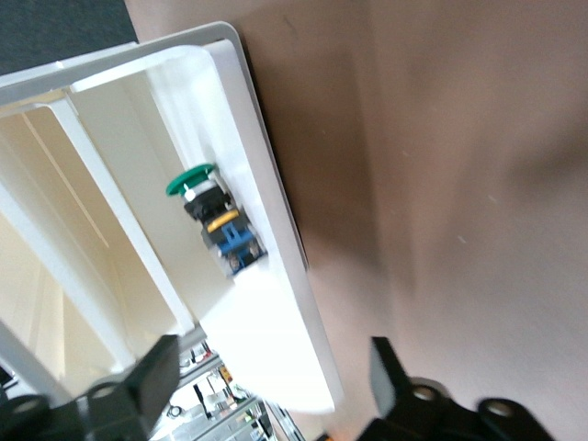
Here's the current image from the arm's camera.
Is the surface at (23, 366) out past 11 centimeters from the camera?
yep
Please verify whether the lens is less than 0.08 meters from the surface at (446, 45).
nope
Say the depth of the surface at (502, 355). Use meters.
0.211 meters
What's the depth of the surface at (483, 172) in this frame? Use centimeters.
16.7 centimeters
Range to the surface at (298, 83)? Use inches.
10.5 inches
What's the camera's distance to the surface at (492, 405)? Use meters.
0.101 meters
